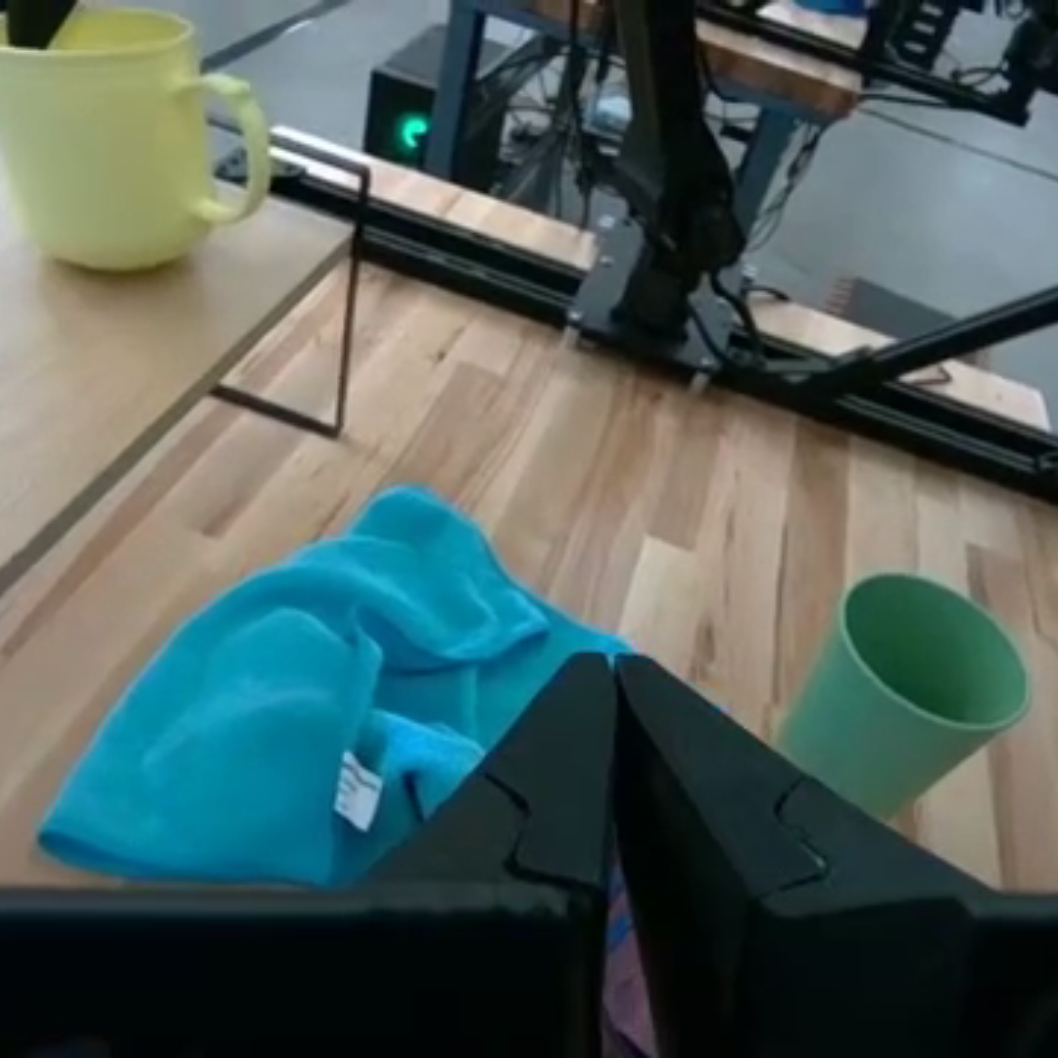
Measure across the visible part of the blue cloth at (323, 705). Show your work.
True size ~ 23.9 cm
Opposite edges: (127, 874), (496, 559)
Apparent size = sqrt((496 - 127)**2 + (874 - 559)**2) = 485 px
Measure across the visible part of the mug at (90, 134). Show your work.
True size ~ 10.5 cm
Opposite edges: (2, 162), (247, 87)
Apparent size = sqrt((247 - 2)**2 + (162 - 87)**2) = 256 px
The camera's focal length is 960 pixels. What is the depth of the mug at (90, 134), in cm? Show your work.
Depth = focal length * true size / apparent size = 960 * 10.5 / 256 = 39.4 cm
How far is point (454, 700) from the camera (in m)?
0.457
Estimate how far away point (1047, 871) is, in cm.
49.2
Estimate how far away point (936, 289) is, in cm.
299.1
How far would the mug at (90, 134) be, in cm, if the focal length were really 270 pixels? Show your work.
Depth = focal length * true size / apparent size = 270 * 10.5 / 256 = 11.1 cm
